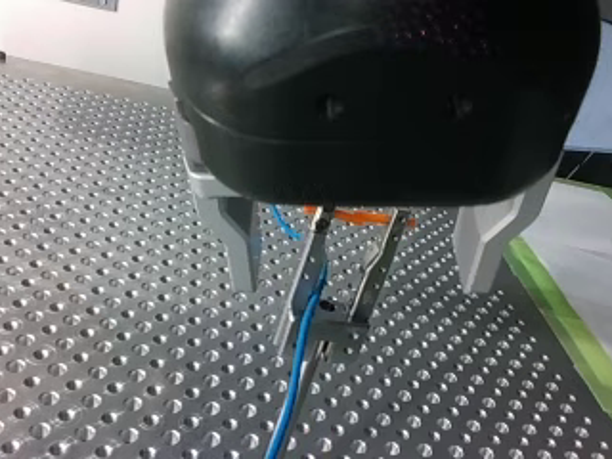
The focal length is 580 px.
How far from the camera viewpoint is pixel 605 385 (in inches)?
16.62

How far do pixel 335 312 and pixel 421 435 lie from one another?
0.167m

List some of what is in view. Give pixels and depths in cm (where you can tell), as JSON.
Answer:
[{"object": "forked metal clip", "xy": [333, 331], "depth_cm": 20.1}, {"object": "blue cable", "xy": [295, 381]}]

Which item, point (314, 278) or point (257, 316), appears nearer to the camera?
point (314, 278)

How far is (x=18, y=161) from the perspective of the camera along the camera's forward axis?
0.479 m

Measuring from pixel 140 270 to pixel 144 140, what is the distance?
0.216m

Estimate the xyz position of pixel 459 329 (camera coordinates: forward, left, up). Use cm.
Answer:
(43.6, -11.7, -7.6)

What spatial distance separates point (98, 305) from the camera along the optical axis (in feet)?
1.171

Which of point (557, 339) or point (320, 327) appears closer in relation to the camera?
point (320, 327)

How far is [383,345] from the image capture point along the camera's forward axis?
39.5 centimetres

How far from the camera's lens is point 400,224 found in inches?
7.42

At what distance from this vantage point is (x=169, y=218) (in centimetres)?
46.5

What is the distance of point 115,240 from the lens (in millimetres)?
421

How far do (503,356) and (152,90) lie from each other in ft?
1.640

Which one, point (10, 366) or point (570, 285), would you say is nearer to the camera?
point (10, 366)

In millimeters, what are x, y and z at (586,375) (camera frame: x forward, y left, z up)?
(426, -208, -109)

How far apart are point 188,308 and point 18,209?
0.152 m

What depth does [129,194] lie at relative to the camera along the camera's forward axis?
48.1 centimetres
